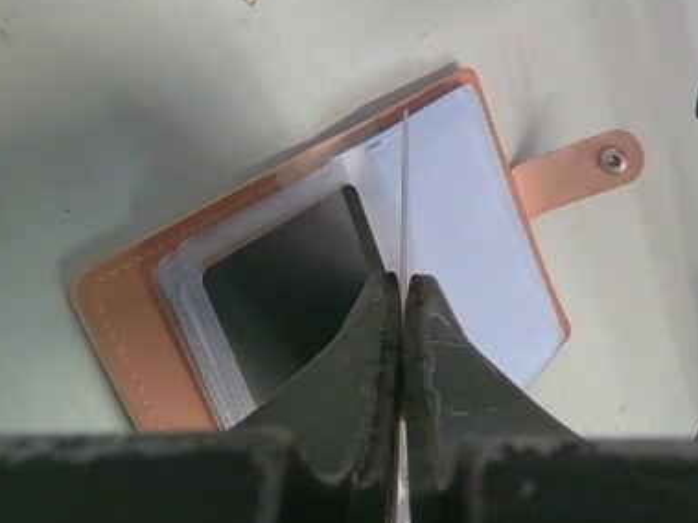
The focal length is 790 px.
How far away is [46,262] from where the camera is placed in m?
0.156

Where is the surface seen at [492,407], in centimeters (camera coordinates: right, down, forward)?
(1.5, 1.5, 8.5)

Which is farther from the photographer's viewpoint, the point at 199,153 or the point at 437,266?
the point at 437,266

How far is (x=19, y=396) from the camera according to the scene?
151mm

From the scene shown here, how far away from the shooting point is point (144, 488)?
0.112 ft

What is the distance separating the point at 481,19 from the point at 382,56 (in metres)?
0.063

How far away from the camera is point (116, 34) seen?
0.170 metres

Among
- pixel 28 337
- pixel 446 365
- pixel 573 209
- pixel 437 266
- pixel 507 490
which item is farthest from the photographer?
pixel 573 209

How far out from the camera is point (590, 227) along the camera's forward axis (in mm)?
327

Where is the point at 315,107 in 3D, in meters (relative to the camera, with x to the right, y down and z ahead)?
(-0.009, -0.042, 0.212)

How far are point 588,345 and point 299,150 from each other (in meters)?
0.168

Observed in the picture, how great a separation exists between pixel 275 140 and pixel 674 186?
0.282m

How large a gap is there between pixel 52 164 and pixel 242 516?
0.454ft

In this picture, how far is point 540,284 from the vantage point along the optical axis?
272mm

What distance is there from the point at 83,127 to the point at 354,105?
84 millimetres

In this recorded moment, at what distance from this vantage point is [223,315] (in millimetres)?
172

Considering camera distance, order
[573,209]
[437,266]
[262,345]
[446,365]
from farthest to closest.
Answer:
[573,209] > [437,266] > [262,345] > [446,365]

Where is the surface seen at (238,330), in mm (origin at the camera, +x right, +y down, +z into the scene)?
(-23, 15, 175)

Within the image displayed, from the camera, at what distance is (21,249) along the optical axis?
153 millimetres

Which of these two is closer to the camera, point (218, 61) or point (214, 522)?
point (214, 522)

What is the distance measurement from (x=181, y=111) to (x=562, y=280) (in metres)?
0.180

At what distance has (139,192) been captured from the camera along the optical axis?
17.1 cm

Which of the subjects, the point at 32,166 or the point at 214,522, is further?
the point at 32,166
